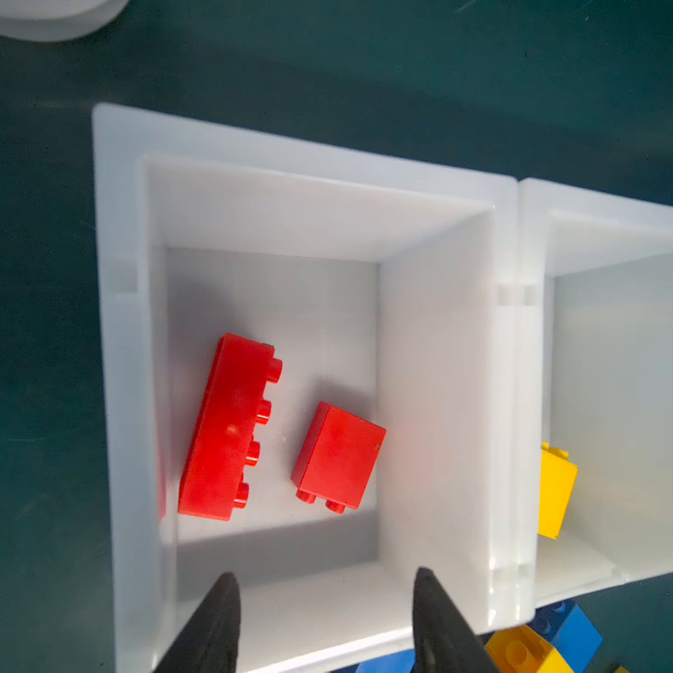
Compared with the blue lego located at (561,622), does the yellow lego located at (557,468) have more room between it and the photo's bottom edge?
yes
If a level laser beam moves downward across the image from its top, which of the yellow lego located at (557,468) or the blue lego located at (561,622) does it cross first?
the yellow lego
